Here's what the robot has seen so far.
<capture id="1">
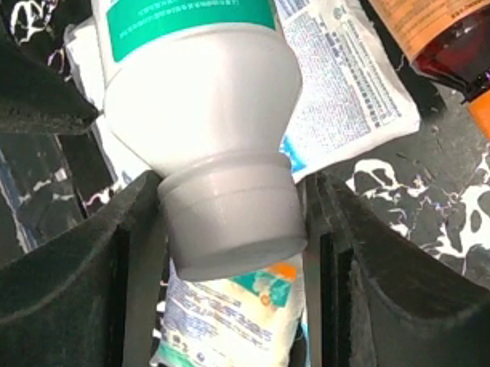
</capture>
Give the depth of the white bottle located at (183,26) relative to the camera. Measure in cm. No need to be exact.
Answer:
About 13 centimetres
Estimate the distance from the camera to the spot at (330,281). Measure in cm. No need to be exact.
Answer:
About 10 centimetres
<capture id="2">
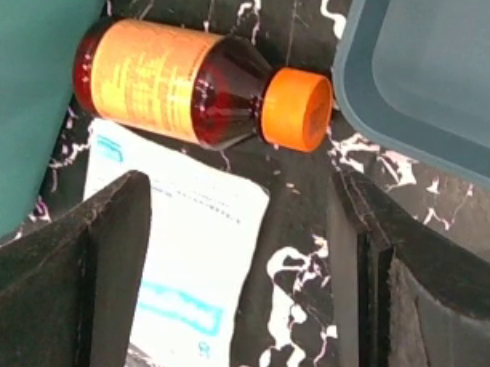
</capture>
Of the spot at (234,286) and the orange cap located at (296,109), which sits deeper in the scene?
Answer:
The spot at (234,286)
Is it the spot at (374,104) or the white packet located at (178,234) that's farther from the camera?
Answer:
The white packet located at (178,234)
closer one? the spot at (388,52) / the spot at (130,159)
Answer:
The spot at (388,52)
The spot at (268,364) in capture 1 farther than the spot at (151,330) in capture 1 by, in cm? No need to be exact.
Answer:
About 21 centimetres
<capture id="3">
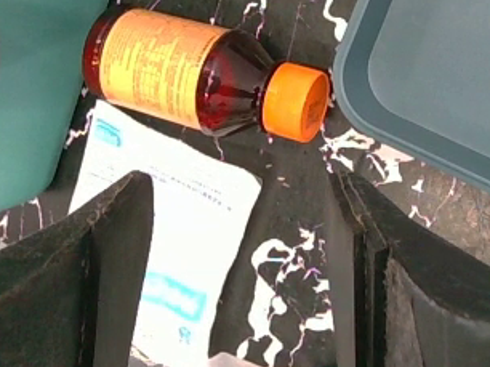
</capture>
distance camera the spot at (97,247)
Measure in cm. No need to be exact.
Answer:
About 10 centimetres
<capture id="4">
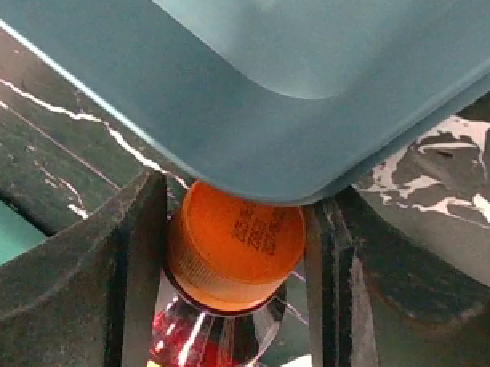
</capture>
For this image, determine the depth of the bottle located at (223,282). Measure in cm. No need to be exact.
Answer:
About 13 centimetres
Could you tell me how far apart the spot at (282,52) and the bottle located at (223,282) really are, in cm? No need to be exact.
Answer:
About 5 centimetres
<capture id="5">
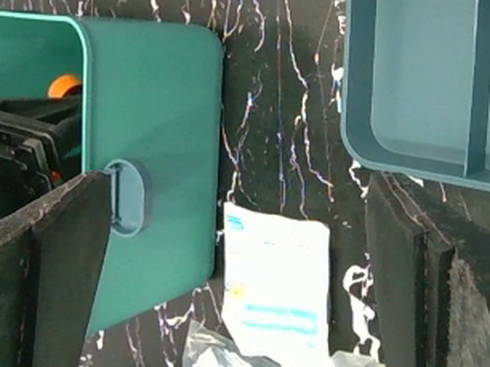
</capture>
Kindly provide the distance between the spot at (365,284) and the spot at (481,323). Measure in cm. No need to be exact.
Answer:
About 35 centimetres
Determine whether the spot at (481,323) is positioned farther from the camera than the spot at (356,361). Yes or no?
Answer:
No
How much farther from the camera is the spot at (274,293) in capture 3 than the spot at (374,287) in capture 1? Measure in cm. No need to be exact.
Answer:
22 centimetres
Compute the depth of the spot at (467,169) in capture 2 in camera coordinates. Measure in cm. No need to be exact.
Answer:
About 20 centimetres
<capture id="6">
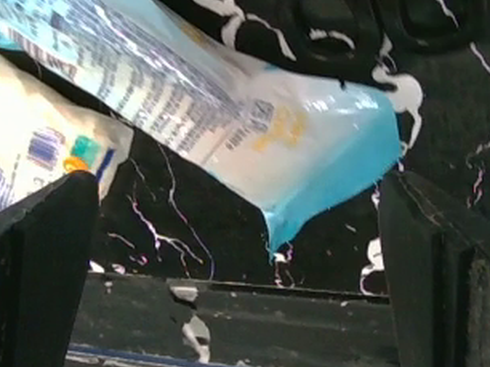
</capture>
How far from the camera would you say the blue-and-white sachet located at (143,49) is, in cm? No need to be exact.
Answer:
About 17 centimetres
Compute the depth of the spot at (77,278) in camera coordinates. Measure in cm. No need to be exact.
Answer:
About 14 centimetres
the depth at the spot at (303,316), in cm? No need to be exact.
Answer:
About 30 centimetres
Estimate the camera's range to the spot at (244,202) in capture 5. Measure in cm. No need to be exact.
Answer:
About 48 centimetres
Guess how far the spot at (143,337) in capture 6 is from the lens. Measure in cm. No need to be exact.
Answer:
About 36 centimetres
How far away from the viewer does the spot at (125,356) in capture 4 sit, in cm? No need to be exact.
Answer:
About 10 centimetres
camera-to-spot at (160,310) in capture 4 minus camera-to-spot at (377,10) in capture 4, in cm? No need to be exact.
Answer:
About 4 centimetres
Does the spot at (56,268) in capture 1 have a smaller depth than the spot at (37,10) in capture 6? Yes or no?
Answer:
Yes
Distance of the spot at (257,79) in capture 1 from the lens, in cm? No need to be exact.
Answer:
About 13 centimetres
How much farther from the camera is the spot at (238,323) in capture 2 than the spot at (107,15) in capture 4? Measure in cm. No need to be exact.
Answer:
18 centimetres
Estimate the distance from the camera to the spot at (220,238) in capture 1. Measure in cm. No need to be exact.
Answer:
About 12 centimetres
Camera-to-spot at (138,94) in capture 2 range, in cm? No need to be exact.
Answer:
About 24 centimetres
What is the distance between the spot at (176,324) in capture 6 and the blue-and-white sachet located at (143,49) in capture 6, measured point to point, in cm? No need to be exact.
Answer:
About 20 centimetres
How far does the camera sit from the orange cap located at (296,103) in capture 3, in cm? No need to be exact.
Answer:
About 23 centimetres
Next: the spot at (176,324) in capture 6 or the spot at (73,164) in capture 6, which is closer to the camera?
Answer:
The spot at (73,164) in capture 6
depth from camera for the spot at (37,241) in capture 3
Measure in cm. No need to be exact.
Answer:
About 10 centimetres
